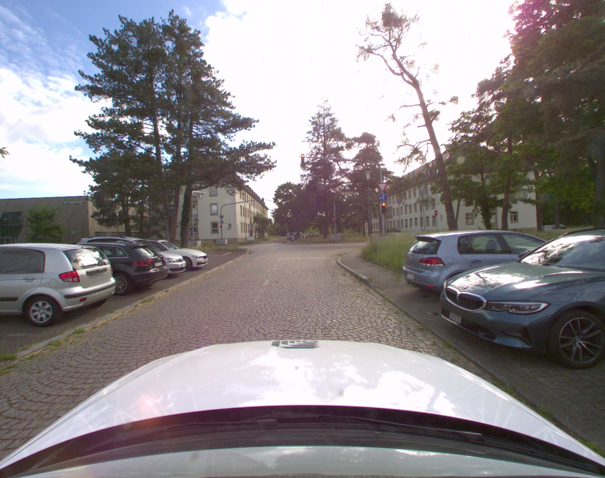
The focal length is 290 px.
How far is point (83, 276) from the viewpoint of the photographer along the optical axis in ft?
18.2

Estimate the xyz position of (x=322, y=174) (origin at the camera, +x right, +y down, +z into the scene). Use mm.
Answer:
(3167, -10269, 46264)

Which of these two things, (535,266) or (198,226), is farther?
(198,226)

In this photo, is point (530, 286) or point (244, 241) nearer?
point (530, 286)

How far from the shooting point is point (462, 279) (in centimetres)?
430

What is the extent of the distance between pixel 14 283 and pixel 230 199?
164 feet

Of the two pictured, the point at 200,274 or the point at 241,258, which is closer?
the point at 200,274

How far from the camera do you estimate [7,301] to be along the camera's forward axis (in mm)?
5051

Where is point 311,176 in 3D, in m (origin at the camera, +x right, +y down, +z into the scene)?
(1.48, -10.55, 48.52)

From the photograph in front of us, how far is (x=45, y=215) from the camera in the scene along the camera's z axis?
133 ft

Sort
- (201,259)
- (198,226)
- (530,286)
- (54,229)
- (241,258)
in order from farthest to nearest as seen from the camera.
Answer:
(198,226) > (54,229) > (241,258) > (201,259) > (530,286)

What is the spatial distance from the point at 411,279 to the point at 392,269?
3.58m

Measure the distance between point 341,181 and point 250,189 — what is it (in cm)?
4021

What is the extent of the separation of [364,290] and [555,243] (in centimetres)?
411

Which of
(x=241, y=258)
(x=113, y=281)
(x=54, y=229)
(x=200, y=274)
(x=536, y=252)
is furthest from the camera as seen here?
(x=54, y=229)

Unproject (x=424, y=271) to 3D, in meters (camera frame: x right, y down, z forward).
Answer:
(2.60, 0.68, 6.27)

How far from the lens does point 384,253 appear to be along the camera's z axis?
12030 millimetres

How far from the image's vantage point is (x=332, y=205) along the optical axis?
1806 inches

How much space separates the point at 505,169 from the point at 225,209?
43553mm

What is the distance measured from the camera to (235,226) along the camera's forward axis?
53837 millimetres

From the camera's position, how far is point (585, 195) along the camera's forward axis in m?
19.9

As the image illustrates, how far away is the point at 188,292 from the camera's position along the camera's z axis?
26.4 ft

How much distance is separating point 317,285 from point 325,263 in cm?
632
